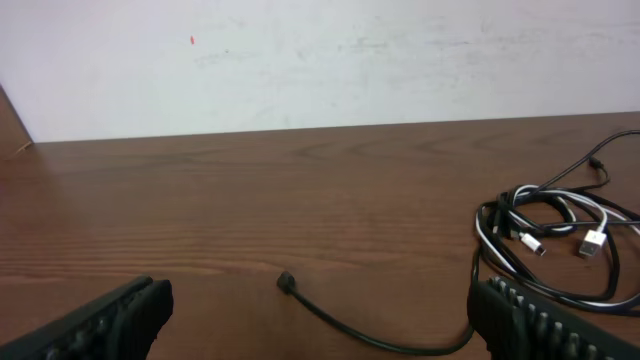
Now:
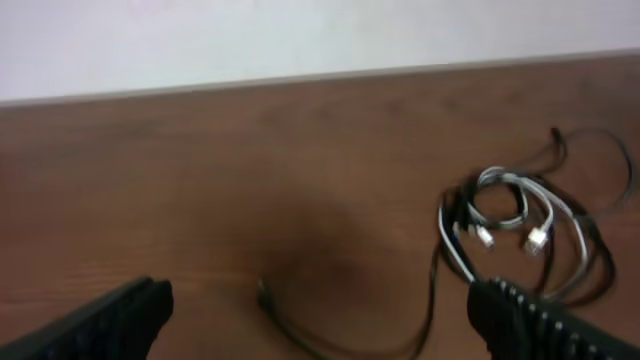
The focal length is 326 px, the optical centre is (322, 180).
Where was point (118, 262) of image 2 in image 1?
[143, 251]
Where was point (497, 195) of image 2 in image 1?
[540, 211]
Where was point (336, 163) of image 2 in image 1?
[366, 184]
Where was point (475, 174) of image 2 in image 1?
[510, 190]
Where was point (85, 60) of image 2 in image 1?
[154, 107]
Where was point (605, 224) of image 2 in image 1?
out of view
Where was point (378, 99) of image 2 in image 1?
[407, 141]
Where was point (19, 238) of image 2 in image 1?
[59, 230]
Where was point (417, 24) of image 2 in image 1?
[440, 80]
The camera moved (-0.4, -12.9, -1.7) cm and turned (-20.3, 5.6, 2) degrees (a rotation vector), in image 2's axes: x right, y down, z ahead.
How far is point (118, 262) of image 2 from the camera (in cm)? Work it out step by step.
In image 1: (143, 251)
Lens distortion: small
Without the rotation = (143, 251) rotated by (20.3, -5.6, -2) degrees = (103, 142)
Shift in y = 142 − 262 = -120 px
Pixels from centre = 142 − 180 = -38 px
Depth = (focal length × move down − pixels from centre × move ahead) / shift = (326 × (-12.9) − (-38) × (-1.7)) / (-120) = (-4205.4 − 64.6) / (-120) = -4270 / (-120) = 35.6 cm
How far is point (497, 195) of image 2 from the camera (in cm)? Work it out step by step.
In image 1: (540, 211)
Lens distortion: small
Without the rotation = (540, 211) rotated by (20.3, -5.6, -2) degrees = (502, 88)
Shift in y = 88 − 195 = -107 px
Pixels from centre = 88 − 180 = -92 px
Depth = (focal length × move down − pixels from centre × move ahead) / shift = (326 × (-12.9) − (-92) × (-1.7)) / (-107) = (-4205.4 − 156.4) / (-107) = -4361.8 / (-107) = 40.8 cm
